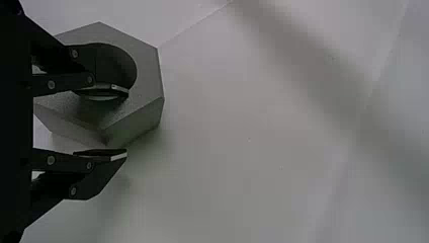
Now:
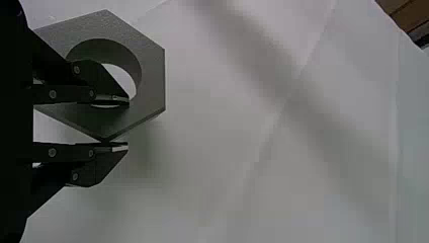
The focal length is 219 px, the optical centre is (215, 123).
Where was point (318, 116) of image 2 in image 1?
[411, 140]
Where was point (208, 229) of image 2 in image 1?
out of view
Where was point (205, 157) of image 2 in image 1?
[264, 203]
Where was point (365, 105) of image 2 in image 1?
out of view
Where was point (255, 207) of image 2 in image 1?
out of view
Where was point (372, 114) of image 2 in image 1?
out of view
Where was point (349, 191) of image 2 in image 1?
out of view
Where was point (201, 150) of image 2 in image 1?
[258, 193]
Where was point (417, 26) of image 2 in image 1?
out of view
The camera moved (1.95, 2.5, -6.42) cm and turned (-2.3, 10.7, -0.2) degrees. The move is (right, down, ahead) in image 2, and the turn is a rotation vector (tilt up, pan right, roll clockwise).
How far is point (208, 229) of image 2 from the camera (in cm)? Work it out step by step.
Match in image 1: out of view, so can't triangulate
Depth by eye ≈ 24.9 cm
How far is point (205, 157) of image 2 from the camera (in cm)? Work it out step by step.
Match in image 1: (264, 203)
Lens distortion: small
With the camera's turn undone = (264, 203) rotated by (2.3, -10.7, 0.2) degrees = (222, 192)
Shift in y = 192 - 157 = 35 px
Pixels from centre = 192 - 123 = 69 px
Depth = (focal length · move down - pixels from centre · move ahead) / shift = (219 · 2.5 - 69 · (-6.42)) / 35 = (547.5 - (-442.98)) / 35 = 990.48 / 35 = 28.3 cm
